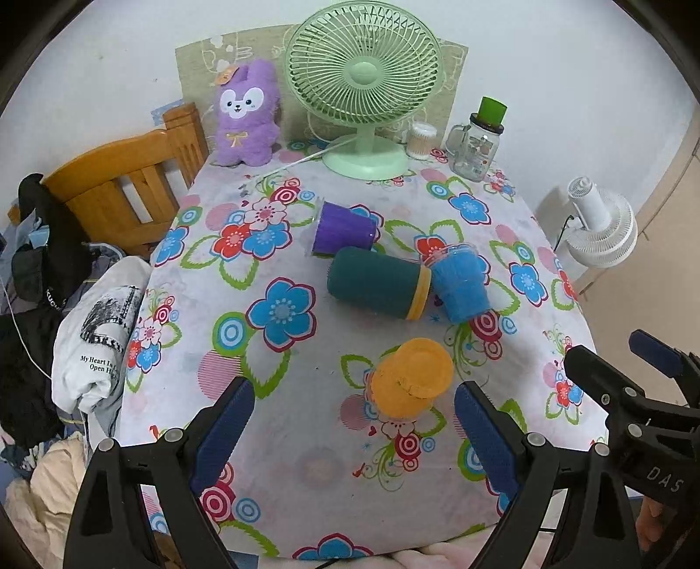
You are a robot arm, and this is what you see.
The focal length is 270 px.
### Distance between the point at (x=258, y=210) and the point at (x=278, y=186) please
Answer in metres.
0.070 metres

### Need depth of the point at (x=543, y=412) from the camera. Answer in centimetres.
26.7 centimetres

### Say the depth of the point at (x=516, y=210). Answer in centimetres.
46.6 centimetres

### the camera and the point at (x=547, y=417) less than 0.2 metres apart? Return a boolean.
False

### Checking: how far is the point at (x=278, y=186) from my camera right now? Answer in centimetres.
43.5 centimetres

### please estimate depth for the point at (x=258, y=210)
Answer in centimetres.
40.1 centimetres

